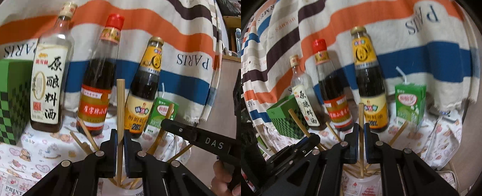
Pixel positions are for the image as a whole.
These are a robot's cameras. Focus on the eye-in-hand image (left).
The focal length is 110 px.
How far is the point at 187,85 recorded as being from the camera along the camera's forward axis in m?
0.274

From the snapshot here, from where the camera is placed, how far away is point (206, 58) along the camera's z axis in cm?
21.4

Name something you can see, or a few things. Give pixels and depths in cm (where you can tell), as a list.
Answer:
- white cup [119,193]: 14.3 cm
- clear cooking-wine bottle [50,84]
- yellow-labelled vinegar bottle [145,95]: 22.7 cm
- red-capped dark bottle [99,84]: 19.5 cm
- wooden chopstick [120,106]: 9.8 cm

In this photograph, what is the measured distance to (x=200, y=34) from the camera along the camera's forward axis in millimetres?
212

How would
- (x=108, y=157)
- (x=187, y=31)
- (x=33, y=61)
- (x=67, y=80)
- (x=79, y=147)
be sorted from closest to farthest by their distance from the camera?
(x=108, y=157)
(x=33, y=61)
(x=79, y=147)
(x=67, y=80)
(x=187, y=31)

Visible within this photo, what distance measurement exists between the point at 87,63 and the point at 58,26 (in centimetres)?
9.5

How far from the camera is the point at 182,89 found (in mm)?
297

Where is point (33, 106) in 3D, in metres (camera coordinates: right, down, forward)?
(-0.156, 0.012, 0.151)

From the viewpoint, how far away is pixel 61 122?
20.0 centimetres

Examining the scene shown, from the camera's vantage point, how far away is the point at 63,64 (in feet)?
0.517

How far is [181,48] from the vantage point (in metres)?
0.282

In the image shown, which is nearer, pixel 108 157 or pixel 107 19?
pixel 108 157

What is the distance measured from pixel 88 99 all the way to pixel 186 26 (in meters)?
0.373

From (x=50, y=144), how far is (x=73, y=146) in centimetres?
4.5

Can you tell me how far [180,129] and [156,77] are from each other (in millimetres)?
129

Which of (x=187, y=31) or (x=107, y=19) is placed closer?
(x=107, y=19)

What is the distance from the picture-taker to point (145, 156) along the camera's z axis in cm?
7.2

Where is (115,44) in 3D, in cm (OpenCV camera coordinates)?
(-0.9, -10.4, 19.6)
